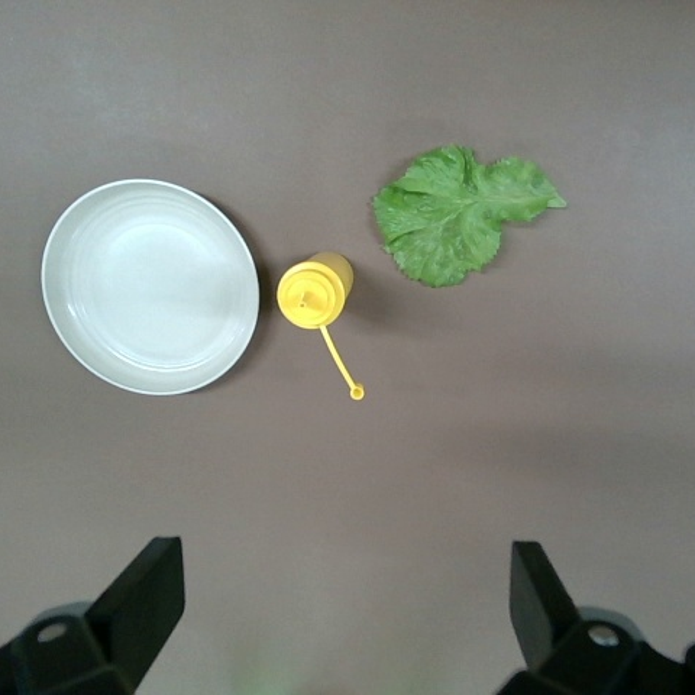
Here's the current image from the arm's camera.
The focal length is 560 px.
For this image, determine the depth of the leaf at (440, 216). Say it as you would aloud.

fifty-one centimetres

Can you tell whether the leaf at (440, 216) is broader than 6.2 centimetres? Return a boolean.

true

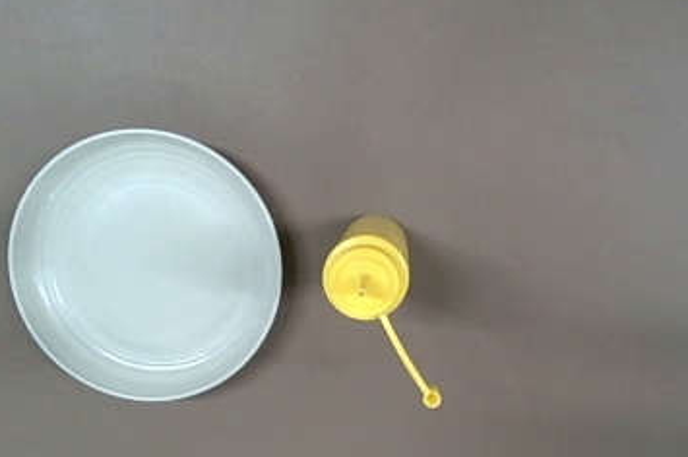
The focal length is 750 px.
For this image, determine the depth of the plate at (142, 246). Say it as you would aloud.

fifty-five centimetres

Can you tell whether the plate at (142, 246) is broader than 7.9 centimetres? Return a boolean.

true

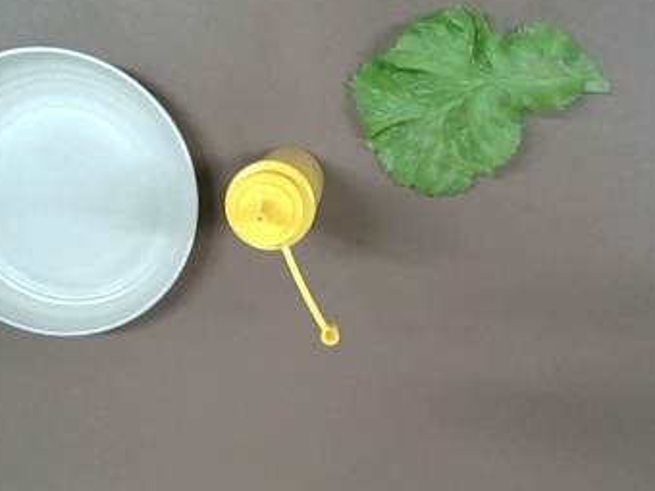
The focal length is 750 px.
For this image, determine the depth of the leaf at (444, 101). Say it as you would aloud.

fifty-one centimetres

